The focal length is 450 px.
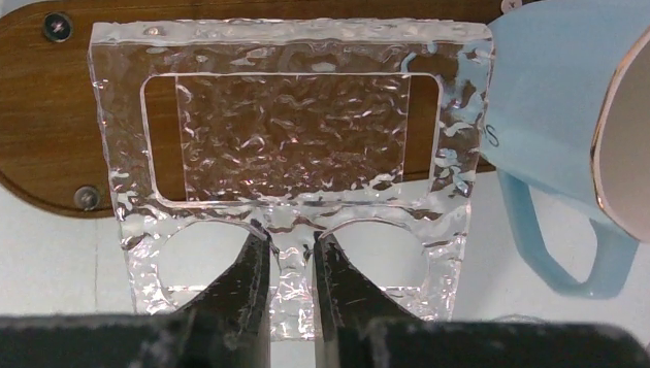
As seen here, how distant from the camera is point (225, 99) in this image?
11.5cm

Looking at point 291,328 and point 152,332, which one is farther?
point 291,328

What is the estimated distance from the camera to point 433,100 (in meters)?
0.119

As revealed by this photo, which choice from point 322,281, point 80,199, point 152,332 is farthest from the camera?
point 80,199

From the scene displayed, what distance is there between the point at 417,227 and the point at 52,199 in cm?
17.2

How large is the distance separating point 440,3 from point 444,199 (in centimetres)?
13.1

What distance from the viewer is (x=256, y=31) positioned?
0.363 feet

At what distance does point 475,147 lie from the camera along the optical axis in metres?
0.125

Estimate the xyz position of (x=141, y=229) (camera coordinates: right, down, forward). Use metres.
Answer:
(-0.052, 0.013, 0.123)

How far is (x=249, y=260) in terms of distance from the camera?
4.26 inches

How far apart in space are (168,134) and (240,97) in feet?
0.072

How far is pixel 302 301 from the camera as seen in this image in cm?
14.1

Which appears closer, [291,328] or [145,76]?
[145,76]

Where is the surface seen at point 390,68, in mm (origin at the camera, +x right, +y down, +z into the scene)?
(16, -29, 114)

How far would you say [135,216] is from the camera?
12.2cm

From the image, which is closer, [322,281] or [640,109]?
[322,281]

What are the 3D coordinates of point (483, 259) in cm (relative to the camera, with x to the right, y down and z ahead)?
(10.9, 5.2, 31.6)

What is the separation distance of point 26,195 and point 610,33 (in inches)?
9.40

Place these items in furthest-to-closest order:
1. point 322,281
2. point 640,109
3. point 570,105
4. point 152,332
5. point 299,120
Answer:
point 640,109 > point 570,105 > point 299,120 > point 322,281 > point 152,332

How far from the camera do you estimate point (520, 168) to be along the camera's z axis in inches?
7.08

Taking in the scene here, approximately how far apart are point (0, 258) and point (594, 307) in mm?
416

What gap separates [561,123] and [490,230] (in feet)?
0.577

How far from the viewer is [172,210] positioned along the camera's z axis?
4.86 inches
